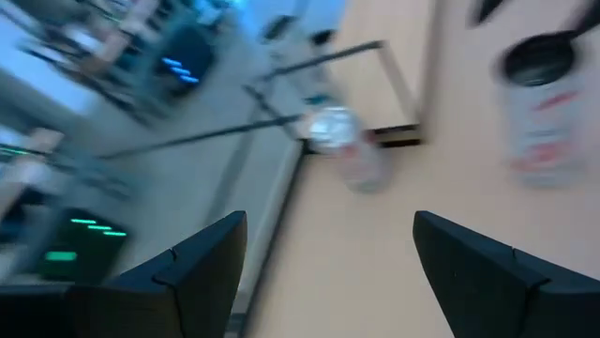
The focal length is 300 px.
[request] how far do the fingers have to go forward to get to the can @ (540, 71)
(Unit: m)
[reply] 0.176 meters
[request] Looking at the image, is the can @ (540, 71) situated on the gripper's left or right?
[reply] right
